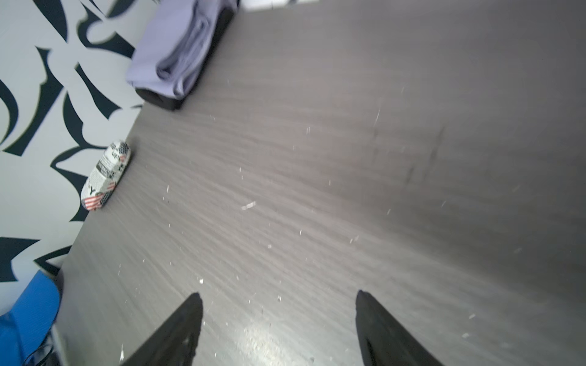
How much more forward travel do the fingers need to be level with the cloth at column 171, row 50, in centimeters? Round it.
Around 38 centimeters forward.

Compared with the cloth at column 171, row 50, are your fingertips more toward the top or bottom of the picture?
The fingertips are nearer the bottom of the picture than the cloth at column 171, row 50.

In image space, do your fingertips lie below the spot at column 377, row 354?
No.

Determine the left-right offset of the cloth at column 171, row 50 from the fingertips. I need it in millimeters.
It comes to 195 millimeters left.

